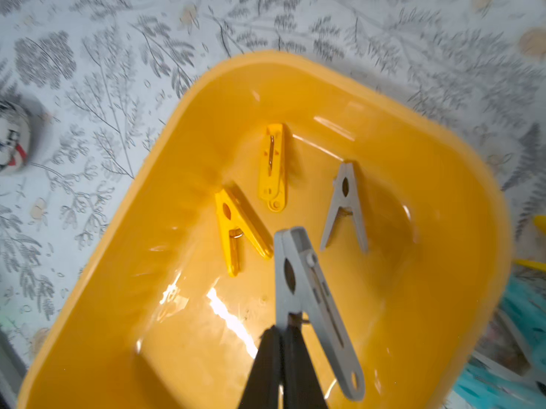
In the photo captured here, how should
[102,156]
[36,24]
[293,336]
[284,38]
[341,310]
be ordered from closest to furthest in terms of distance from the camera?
[293,336], [341,310], [284,38], [102,156], [36,24]

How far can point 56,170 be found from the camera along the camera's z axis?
0.737 ft

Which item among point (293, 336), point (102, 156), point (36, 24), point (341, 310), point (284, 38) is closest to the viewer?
point (293, 336)

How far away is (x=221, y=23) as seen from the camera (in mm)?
207

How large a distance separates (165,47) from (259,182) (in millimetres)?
144

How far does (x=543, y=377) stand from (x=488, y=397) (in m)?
0.031

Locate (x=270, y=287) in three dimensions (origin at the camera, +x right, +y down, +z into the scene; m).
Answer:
(-0.001, 0.054, 0.176)

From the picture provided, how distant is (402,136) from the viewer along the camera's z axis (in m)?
0.120

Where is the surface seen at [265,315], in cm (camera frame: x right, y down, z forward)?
(-0.5, 7.1, 17.6)

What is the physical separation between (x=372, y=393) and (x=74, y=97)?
1.033ft

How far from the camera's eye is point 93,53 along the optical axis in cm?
22.8

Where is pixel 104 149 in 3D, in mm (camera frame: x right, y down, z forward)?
(-143, -44, 218)

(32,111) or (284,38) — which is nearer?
(284,38)

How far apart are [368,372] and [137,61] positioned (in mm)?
284

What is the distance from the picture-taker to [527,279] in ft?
0.486

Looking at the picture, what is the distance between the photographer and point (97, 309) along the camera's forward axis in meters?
0.148

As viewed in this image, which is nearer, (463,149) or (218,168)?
(463,149)

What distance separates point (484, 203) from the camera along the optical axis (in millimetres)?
101

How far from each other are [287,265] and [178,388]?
0.152 m

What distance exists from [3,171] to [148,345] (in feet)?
0.597

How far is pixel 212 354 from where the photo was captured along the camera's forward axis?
0.181 m

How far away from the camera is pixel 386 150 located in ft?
0.466

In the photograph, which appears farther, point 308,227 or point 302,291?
point 308,227
